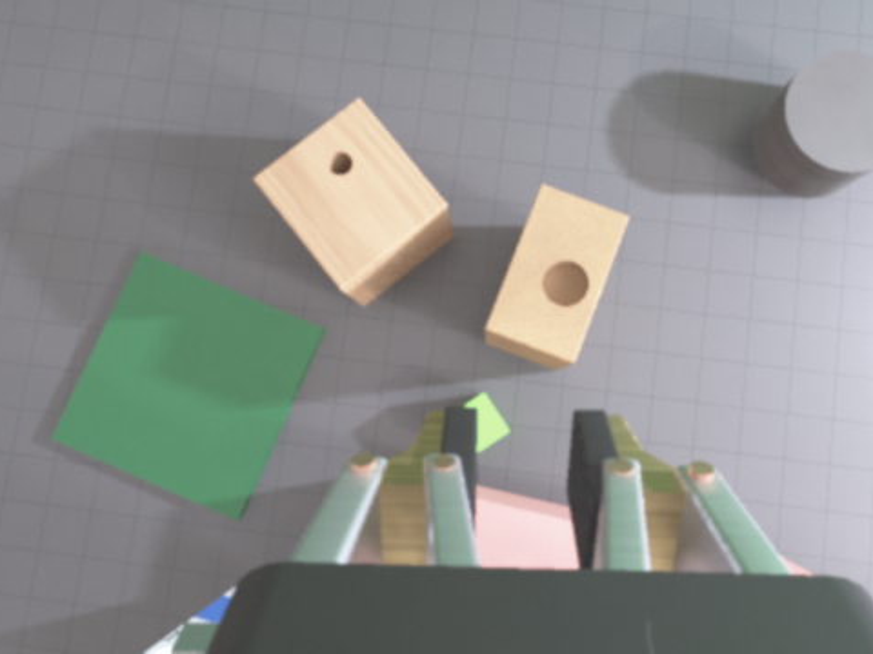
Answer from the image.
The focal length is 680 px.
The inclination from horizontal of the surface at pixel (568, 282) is 0 degrees.
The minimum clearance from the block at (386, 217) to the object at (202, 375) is 2.3 centimeters.
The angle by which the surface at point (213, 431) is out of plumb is 90 degrees.
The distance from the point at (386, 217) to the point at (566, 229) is 8.0 centimeters.
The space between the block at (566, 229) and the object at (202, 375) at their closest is 8.4 centimeters.
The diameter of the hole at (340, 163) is 1.1 centimeters.
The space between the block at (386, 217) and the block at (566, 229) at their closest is 3.6 centimeters.
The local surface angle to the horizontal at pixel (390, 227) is 0 degrees.
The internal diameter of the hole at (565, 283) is 2.0 centimeters.
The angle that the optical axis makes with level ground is 82 degrees.
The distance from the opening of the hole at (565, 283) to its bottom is 0.9 centimeters.
